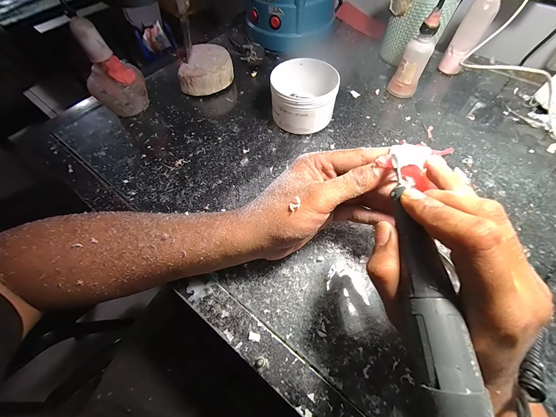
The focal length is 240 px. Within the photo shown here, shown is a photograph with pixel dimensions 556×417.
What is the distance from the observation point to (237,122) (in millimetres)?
368

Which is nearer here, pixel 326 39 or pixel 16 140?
pixel 326 39

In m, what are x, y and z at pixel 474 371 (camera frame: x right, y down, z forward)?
(0.090, 0.075, 0.111)

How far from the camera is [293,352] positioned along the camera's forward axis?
220 millimetres

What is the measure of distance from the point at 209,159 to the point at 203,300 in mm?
185

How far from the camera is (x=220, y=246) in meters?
0.200

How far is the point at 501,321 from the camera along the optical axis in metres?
0.112

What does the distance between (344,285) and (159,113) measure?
36.8 cm

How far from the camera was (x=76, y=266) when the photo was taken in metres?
0.202

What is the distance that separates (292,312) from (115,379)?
0.354m

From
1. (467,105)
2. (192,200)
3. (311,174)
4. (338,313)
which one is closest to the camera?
(311,174)

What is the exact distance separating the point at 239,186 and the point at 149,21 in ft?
2.414

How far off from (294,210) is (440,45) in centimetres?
51.5

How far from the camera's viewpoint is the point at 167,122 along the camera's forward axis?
374mm

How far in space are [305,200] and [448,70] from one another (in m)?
0.423

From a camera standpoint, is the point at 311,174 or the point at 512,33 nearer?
the point at 311,174

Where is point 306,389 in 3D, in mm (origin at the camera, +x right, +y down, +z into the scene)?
(24, 154, 206)

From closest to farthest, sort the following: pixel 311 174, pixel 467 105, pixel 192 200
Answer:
pixel 311 174, pixel 192 200, pixel 467 105

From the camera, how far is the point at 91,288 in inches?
8.23

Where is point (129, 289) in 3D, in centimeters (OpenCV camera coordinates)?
(-13.8, 7.6, 22.6)

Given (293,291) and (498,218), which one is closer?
(498,218)

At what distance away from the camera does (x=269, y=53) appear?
0.460 meters

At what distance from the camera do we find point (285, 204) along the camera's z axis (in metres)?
0.188
